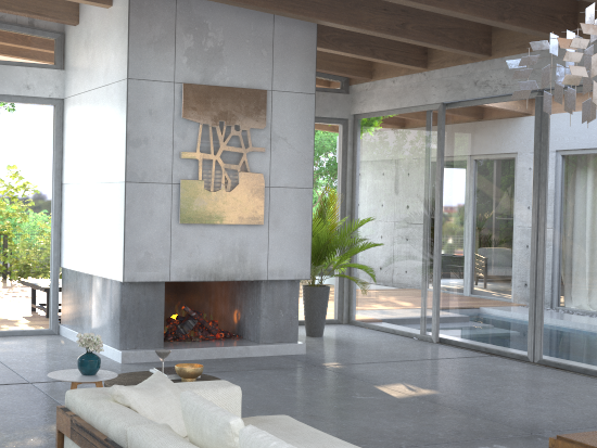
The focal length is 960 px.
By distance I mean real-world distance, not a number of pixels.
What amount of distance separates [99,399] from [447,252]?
6.91 m

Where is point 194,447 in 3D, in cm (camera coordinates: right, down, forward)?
(-42, 90, 386)

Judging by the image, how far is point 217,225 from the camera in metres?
9.43

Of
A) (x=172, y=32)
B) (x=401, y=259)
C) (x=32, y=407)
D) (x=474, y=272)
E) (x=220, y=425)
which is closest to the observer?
(x=220, y=425)

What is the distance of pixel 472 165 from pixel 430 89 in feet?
3.53

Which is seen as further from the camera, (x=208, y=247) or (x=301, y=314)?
(x=301, y=314)

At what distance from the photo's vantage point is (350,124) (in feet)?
41.5

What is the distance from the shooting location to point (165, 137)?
9125 mm

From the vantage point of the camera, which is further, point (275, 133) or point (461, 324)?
point (461, 324)

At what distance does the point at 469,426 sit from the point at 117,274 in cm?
378

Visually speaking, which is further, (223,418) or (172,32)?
(172,32)

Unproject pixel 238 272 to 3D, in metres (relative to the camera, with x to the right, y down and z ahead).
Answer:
(-0.60, 0.49, 9.55)

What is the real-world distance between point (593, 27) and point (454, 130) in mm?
6863

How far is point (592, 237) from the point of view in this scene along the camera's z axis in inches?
366

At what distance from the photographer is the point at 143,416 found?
4.68 meters

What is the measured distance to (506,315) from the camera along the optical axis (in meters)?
10.3

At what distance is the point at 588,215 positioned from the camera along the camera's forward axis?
30.6 feet

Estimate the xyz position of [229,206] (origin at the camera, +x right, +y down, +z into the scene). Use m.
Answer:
(-0.68, -0.17, 9.44)

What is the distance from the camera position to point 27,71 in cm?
1050

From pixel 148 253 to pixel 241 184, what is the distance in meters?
1.17

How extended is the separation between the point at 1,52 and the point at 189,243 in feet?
10.6

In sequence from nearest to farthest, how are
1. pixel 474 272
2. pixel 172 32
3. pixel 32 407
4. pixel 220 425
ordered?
pixel 220 425 → pixel 32 407 → pixel 172 32 → pixel 474 272

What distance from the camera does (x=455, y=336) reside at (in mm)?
10977
